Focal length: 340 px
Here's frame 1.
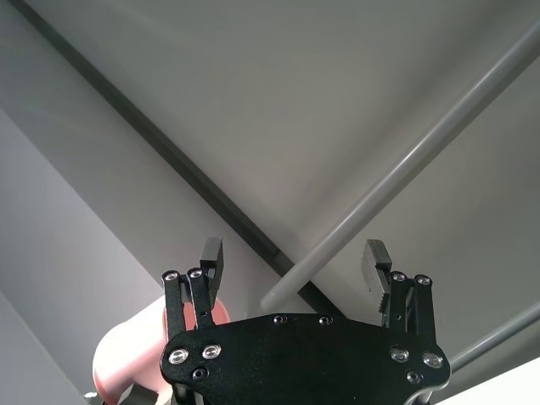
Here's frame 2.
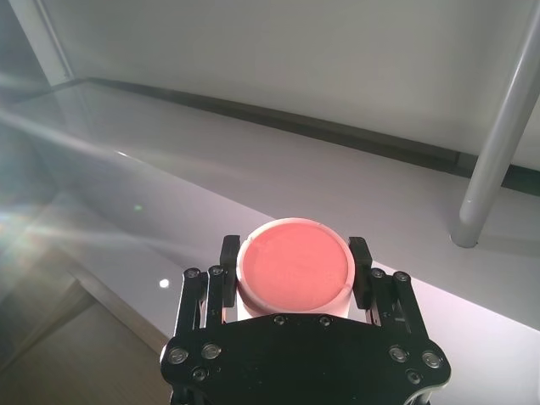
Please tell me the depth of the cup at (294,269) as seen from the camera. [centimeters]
around 15.5 cm
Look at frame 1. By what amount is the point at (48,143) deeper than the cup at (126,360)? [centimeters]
around 63.1 cm
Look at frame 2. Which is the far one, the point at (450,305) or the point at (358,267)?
the point at (450,305)
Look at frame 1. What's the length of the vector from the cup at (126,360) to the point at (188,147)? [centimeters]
around 92.2 cm
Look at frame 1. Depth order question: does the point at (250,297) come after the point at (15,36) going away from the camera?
no
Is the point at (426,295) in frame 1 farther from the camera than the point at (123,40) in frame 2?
no
